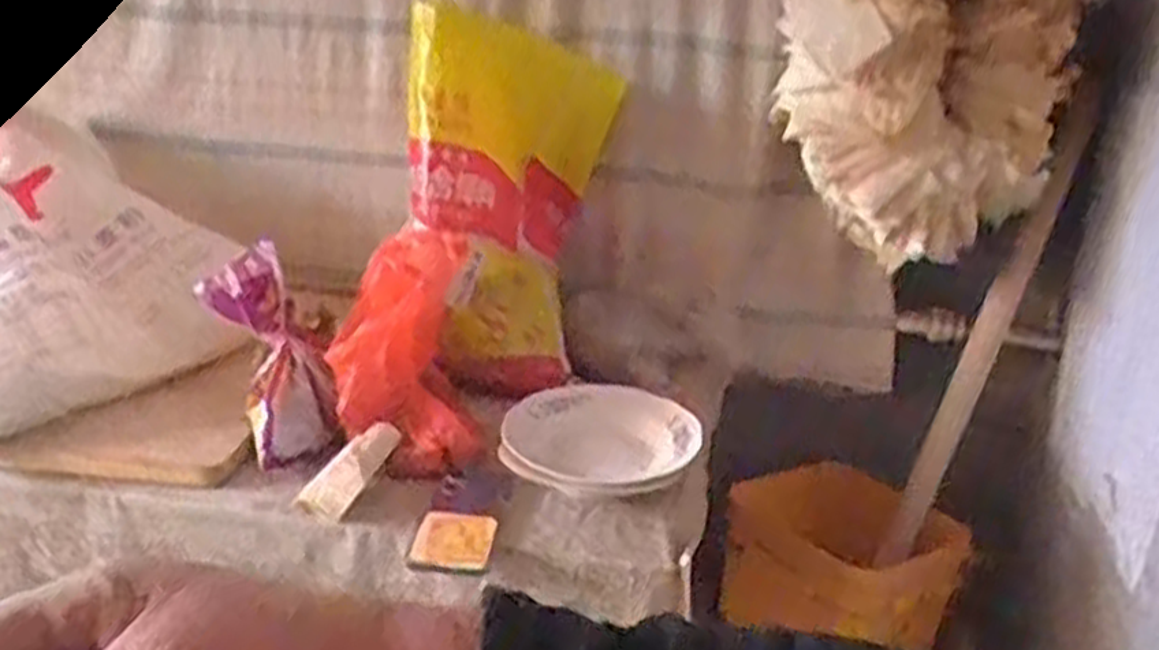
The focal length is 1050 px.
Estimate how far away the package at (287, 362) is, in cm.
124.2
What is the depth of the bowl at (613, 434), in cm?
118.3
